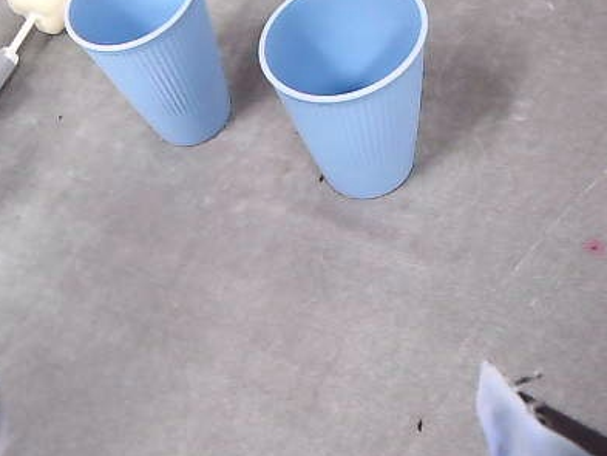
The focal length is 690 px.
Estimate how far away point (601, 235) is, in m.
0.37
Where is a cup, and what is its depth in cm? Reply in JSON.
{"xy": [345, 44], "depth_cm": 38.8}
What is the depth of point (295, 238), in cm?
42.0
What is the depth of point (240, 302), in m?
0.41
